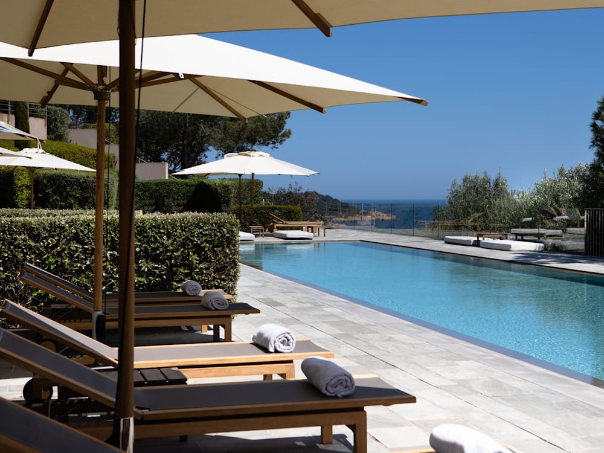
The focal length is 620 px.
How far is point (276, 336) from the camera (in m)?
4.746
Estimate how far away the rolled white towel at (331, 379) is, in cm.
348.0
